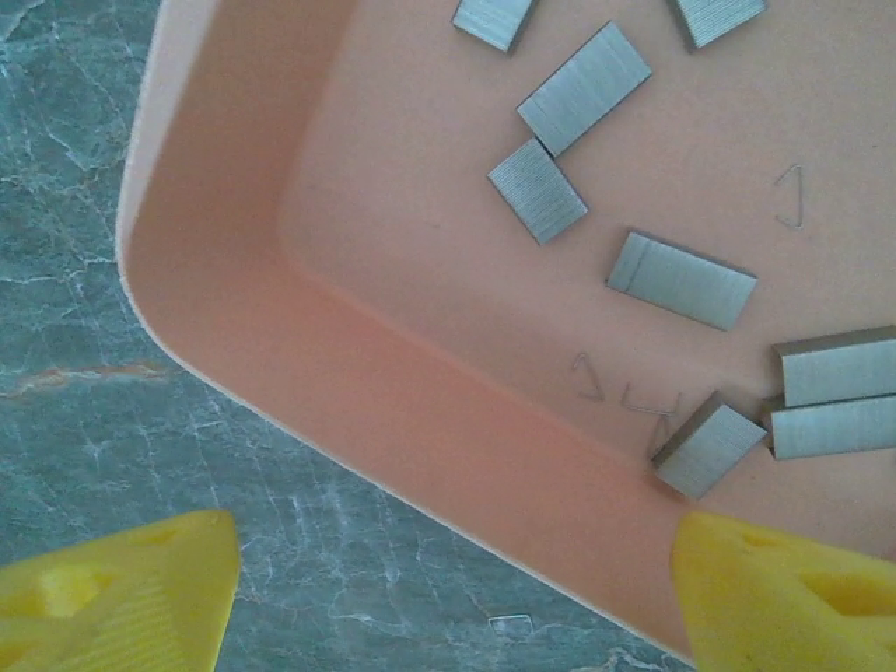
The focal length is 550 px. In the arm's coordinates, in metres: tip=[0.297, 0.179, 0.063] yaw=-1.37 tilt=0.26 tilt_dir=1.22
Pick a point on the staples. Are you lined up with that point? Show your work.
Staples: at (584, 87)
Where the gripper would land: (465, 510)
Offset right in the picture ~ 0.017 m
Offset up in the picture ~ 0.074 m
Picture right, in the arm's axes = (cos(yaw), sin(yaw)) = (cos(-1.37), sin(-1.37)) = (0.199, -0.980)
Picture up, in the arm's axes = (-sin(yaw), cos(yaw)) = (0.980, 0.199)
Move = offset right * picture right + offset up * picture up = 0.017 * (0.199, -0.980) + 0.074 * (0.980, 0.199) = (0.076, -0.002) m
Target = tip + move = (0.297, 0.179) + (0.076, -0.002) = (0.373, 0.177) m
Distance to move = sqrt(0.076**2 + (-0.002)**2) = 0.076 m
Lined up (within 0.02 m)? 0.076 >= 0.02, so no
